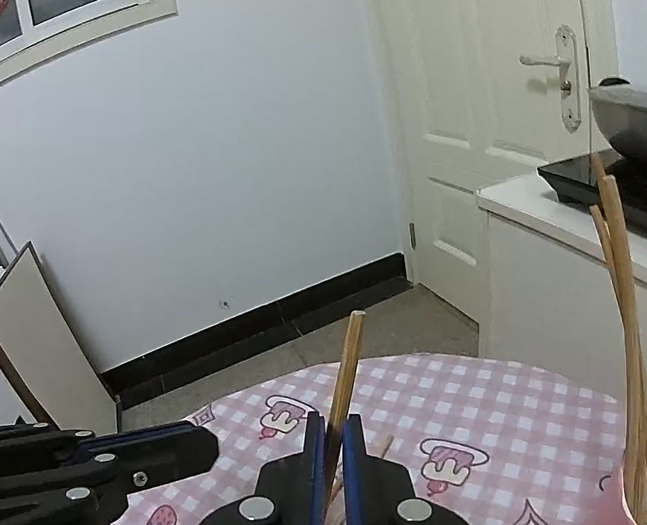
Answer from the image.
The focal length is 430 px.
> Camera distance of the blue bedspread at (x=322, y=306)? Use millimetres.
I can't find the blue bedspread in this picture.
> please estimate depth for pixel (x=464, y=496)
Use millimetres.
That's 253 mm.
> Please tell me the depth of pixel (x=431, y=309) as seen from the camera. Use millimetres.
1667 mm from the camera.
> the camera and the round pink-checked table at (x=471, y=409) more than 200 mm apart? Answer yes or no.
Yes.
